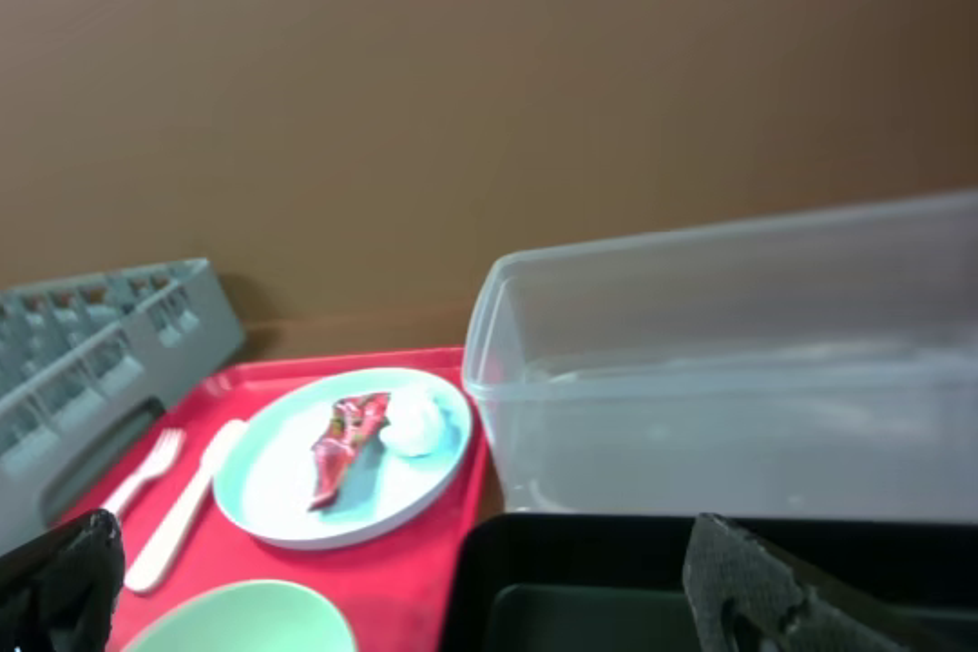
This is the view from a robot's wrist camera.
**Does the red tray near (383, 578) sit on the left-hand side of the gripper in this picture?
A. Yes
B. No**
A

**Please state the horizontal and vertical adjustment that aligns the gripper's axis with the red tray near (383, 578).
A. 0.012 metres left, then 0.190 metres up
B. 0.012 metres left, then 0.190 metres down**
B

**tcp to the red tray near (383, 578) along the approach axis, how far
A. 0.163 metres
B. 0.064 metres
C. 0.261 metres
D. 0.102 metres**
A

